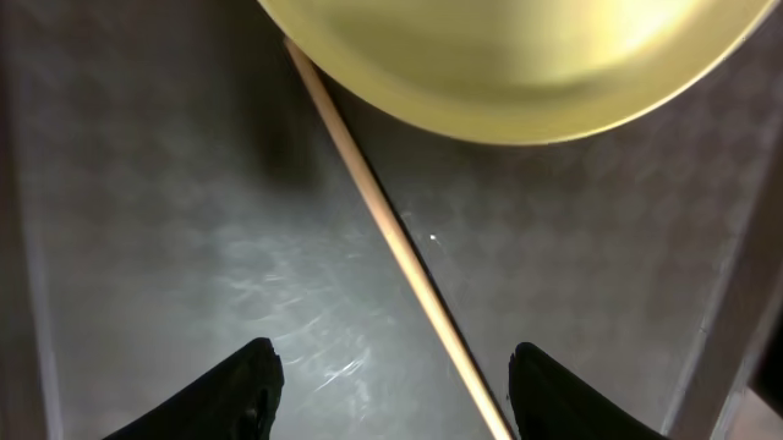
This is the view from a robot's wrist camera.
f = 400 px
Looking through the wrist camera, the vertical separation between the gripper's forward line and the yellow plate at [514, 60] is 62 mm up.
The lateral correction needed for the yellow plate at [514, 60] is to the right.
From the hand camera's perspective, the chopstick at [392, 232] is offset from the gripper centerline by 4 mm up.
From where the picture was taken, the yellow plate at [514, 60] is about 132 mm away.
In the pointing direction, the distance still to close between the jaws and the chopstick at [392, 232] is 58 mm.
